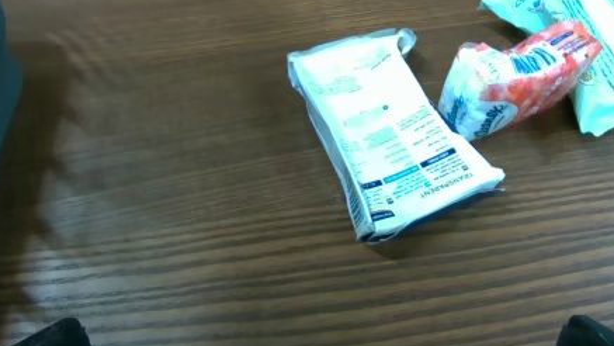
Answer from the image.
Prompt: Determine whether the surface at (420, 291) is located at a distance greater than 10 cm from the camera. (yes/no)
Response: yes

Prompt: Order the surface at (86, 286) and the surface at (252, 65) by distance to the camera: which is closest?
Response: the surface at (86, 286)

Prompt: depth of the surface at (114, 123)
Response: 27.3 cm

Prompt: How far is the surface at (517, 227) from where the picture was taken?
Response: 23.1 cm

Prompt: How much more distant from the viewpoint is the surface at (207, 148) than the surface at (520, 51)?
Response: 4.0 cm

